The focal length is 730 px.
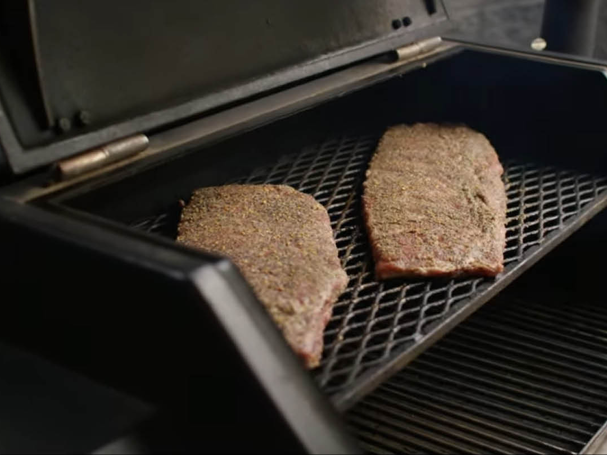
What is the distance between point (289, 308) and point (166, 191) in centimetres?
39

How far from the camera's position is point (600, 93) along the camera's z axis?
1.26 meters

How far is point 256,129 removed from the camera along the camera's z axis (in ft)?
3.65

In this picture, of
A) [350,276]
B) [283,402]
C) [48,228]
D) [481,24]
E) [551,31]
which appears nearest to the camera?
[283,402]

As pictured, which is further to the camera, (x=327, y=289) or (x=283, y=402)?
(x=327, y=289)

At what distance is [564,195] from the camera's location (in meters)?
1.18

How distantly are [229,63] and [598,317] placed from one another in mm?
815

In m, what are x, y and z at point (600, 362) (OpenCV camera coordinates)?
(0.50, 0.23, 1.22)

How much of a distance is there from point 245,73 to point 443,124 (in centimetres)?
47

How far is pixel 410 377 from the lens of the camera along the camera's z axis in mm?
1241

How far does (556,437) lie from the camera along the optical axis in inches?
42.0

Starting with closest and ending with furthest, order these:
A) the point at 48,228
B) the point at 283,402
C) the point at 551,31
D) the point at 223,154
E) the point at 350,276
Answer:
1. the point at 283,402
2. the point at 48,228
3. the point at 350,276
4. the point at 223,154
5. the point at 551,31

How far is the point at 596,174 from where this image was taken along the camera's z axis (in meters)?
1.24

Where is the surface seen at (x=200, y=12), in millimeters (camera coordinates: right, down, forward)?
(-148, -310, 1064)

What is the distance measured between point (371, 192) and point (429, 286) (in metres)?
0.26

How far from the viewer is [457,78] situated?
1.42 m

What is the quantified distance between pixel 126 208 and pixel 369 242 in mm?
354

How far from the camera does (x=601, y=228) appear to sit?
1368 mm

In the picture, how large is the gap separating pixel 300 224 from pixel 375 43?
1.33 ft

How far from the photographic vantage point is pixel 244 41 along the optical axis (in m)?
1.11

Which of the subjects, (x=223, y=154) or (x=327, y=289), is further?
(x=223, y=154)

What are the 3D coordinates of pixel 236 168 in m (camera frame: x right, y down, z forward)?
(-0.11, -0.10, 1.25)

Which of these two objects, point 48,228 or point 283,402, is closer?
point 283,402
